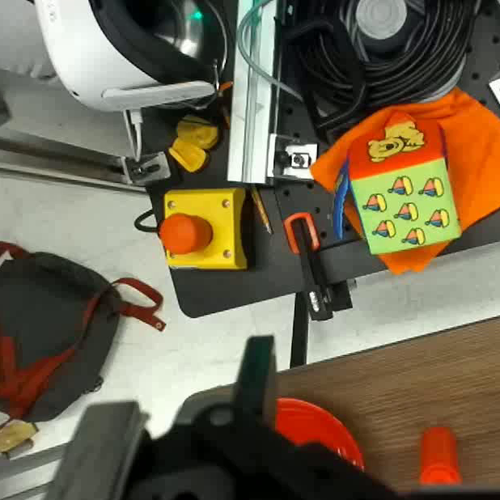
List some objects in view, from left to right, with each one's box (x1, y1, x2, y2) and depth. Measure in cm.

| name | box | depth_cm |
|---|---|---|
| orange plastic cylinder | [159, 214, 213, 255] | 53.6 |
| yellow block | [164, 189, 248, 269] | 57.8 |
| orange black clamp | [283, 212, 333, 320] | 59.5 |
| black cable coil | [291, 0, 479, 122] | 54.1 |
| orange plastic cylinder | [420, 426, 461, 485] | 55.9 |

